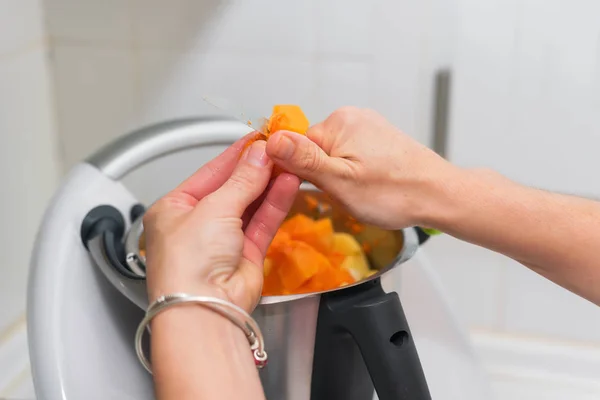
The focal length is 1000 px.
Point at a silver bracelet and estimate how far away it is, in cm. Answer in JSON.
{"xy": [213, 306], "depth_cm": 54.0}
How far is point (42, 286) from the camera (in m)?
0.640
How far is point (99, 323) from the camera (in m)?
0.655
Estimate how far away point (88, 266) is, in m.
0.664
